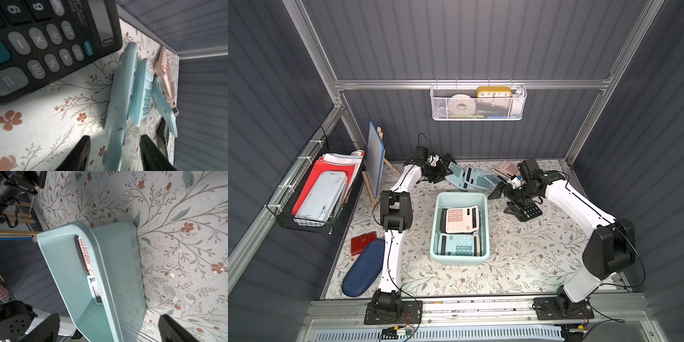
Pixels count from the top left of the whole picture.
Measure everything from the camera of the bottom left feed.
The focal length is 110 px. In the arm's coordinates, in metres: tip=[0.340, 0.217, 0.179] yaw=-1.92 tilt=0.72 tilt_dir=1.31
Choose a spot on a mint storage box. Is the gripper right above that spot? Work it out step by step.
Mint storage box: at (118, 264)
Going straight down, the gripper lands at: (168, 251)
Offset right in the picture ≈ -0.046 m
Offset up in the picture ≈ 0.000 m
Picture right, in the arm's axes = (cos(yaw), sin(yaw)) = (cos(-1.92), sin(-1.92)) = (-0.342, -0.940)
Picture up, in the arm's axes = (-sin(yaw), cos(yaw)) = (0.940, -0.342)
Move = offset right * picture right + offset up * picture up = -0.046 * (-0.342, -0.940) + 0.000 * (0.940, -0.342) = (0.016, 0.043) m
Target = tip + move = (0.340, 0.217) + (0.016, 0.043) = (0.356, 0.260) m
Distance to move = sqrt(0.016^2 + 0.043^2) = 0.046 m
Lined up (within 0.02 m)? 0.046 >= 0.02, so no
